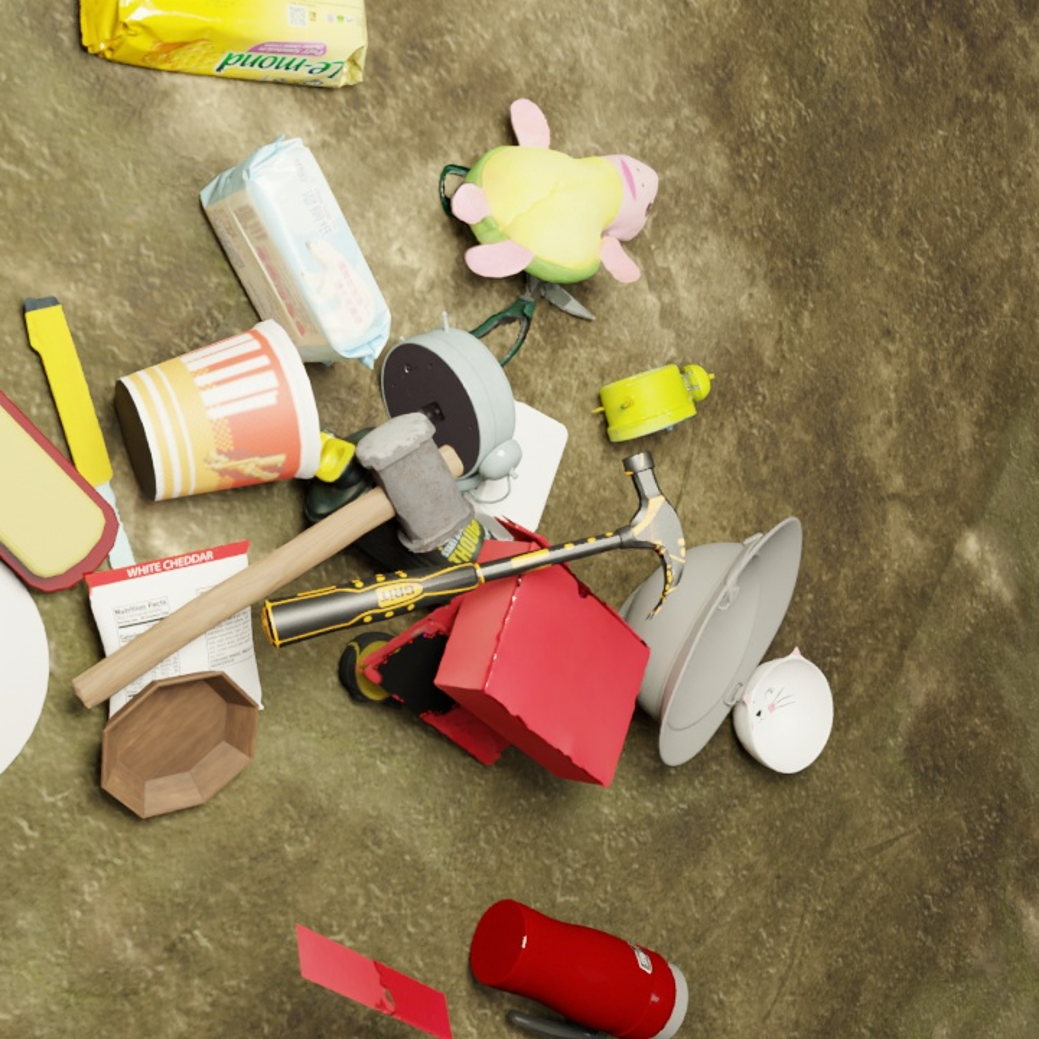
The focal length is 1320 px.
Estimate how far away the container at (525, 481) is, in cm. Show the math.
Edges: (538, 410), (500, 516)
Real size across the view ≈ 10.0 cm
Apparent size = √((538 − 500)² + (516 − 410)²) = 113 px
Distance from the camera = focal length × real size / apparent size = 1320 × 10.0 / 113 = 116.8 cm
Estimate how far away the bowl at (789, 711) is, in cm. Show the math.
Edges: (796, 648), (795, 773)
Real size across the view ≈ 12.6 cm
Apparent size = √((796 − 795)² + (773 − 648)²) = 125 px
Distance from the camera = focal length × real size / apparent size = 1320 × 12.6 / 125 = 133.1 cm
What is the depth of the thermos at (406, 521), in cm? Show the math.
Edges: (304, 511), (475, 512)
Real size across the view ≈ 14.1 cm
Apparent size = √((475 − 304)² + (512 − 511)²) = 171 px
Distance from the camera = focal length × real size / apparent size = 1320 × 14.1 / 171 = 108.8 cm
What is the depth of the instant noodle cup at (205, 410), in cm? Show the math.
Edges: (125, 445), (313, 392)
Real size across the view ≈ 14.7 cm
Apparent size = √((313 − 125)² + (445 − 392)²) = 195 px
Distance from the camera = focal length × real size / apparent size = 1320 × 14.7 / 195 = 99.5 cm
